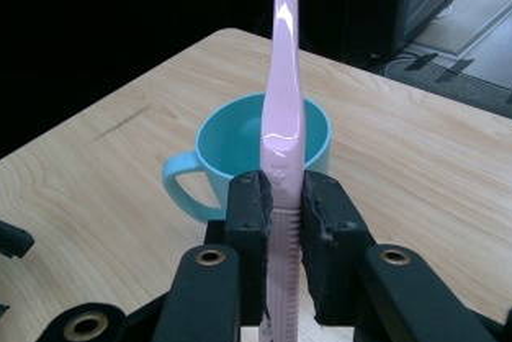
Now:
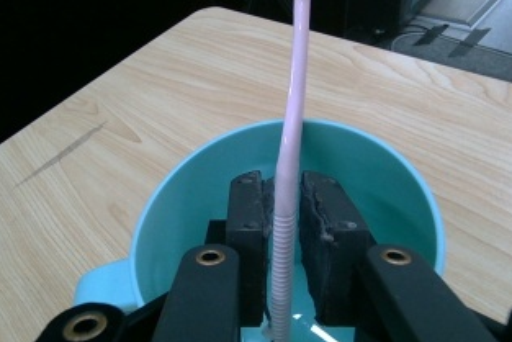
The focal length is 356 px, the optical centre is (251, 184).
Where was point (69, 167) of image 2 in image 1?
[126, 132]
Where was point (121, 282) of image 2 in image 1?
[189, 157]
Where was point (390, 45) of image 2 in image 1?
[383, 68]
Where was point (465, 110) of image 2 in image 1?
[395, 106]
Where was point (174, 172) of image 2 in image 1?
[215, 111]
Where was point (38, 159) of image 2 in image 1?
[103, 126]
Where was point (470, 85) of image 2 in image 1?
[401, 91]
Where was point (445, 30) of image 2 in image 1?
[434, 58]
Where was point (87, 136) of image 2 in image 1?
[138, 113]
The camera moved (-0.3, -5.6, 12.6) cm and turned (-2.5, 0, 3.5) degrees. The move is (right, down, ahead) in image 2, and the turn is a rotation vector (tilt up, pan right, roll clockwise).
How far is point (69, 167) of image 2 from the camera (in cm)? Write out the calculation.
Match in image 1: (126, 132)
Lens distortion: small
Without the rotation = (126, 132) rotated by (2.5, 0, -3.5) degrees = (122, 124)
Parallax in x = 122 - 69 = 53 px
Pixels from centre = 122 - 251 = -129 px
Depth = (focal length * move right - pixels from centre * move ahead) / parallax = (356 * (-0.3) - (-129) * 12.6) / 53 = (-106.8 - (-1625.4)) / 53 = 1518.6 / 53 = 28.7 cm
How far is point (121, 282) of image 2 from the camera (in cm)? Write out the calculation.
Match in image 1: (189, 157)
Lens distortion: small
Without the rotation = (189, 157) rotated by (2.5, 0, -3.5) degrees = (187, 145)
Parallax in y = 145 - 282 = -137 px
Pixels from centre = 145 - 184 = -39 px
Depth = (focal length * move down - pixels from centre * move ahead) / parallax = (356 * (-5.6) - (-39) * 12.6) / (-137) = (-1993.6 - (-491.4)) / (-137) = -1502.2 / (-137) = 11.0 cm
